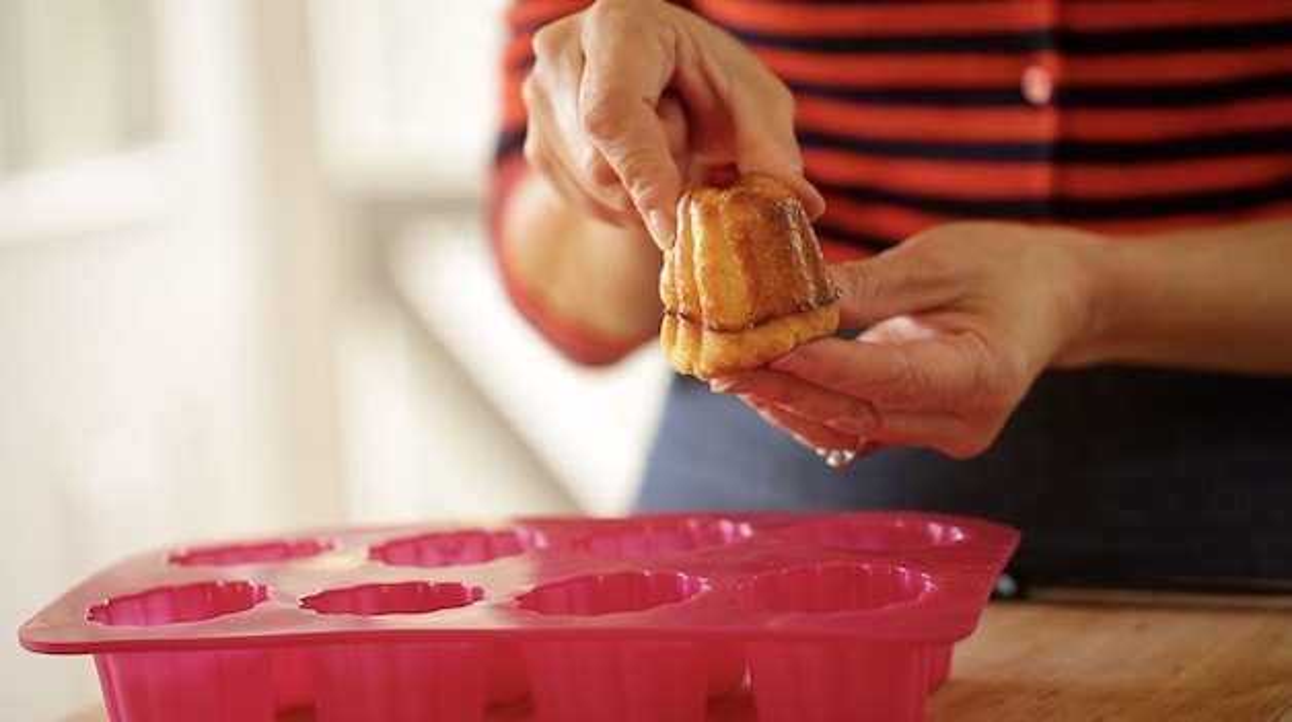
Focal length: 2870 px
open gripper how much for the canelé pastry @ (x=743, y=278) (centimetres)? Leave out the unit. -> 4.9
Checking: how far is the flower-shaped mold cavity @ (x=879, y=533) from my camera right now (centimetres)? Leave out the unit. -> 86.5
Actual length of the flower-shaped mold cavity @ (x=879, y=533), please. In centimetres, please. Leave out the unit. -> 5.4
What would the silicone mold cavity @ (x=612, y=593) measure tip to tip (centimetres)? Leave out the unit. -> 5.2
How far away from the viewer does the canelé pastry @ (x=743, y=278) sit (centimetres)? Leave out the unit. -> 77.8
